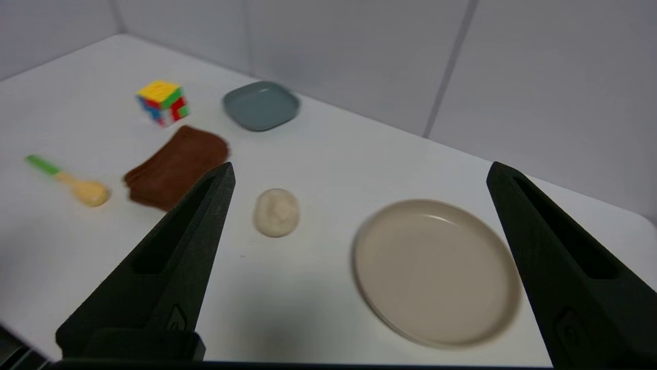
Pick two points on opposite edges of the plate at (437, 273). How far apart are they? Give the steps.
Real size ≈ 20.7 cm
Opposite edges: (376, 213), (496, 334)
Apparent size = √((496 − 376)² + (334 − 213)²) = 170 px
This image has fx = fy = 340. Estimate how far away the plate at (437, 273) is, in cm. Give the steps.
Distance from the camera = focal length × real size ÷ apparent size = 340 × 20.7 ÷ 170 = 41.4 cm
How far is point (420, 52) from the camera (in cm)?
54.5
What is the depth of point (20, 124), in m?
0.576
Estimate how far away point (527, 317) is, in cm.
41.9
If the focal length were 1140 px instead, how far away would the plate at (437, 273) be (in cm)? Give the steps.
Distance from the camera = focal length × real size ÷ apparent size = 1140 × 20.7 ÷ 170 = 138.8 cm
